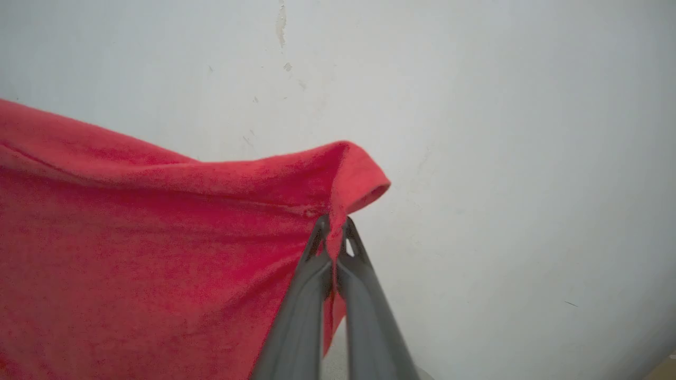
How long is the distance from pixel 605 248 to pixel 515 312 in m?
0.215

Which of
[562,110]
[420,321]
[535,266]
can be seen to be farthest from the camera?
[420,321]

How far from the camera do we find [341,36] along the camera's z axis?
51.7cm

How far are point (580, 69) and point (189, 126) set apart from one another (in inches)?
32.31

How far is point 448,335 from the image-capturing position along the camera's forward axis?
2.012 feet

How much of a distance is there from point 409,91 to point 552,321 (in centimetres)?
57.5

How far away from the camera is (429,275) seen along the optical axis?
592 millimetres

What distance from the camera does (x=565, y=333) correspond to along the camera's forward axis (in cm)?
54.6

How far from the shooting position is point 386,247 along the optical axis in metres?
0.601

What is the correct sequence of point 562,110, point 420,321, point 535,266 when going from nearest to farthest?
point 562,110 < point 535,266 < point 420,321

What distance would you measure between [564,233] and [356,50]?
0.548 m

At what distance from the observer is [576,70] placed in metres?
0.426

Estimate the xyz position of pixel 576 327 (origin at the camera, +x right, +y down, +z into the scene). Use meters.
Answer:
(0.510, 0.252, 0.537)

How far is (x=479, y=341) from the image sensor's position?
23.55 inches

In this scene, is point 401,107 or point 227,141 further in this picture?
point 227,141

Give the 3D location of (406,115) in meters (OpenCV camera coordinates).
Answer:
(0.138, -0.191, 0.526)

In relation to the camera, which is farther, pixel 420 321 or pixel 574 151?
pixel 420 321

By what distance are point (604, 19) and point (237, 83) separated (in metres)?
0.684

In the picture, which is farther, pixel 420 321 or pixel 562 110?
pixel 420 321

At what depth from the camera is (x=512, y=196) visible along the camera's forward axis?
513 millimetres

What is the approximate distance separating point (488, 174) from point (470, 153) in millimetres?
55

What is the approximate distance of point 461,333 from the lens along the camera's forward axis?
1.981ft

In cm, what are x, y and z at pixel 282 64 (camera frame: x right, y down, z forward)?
(-12.0, -31.5, 56.1)
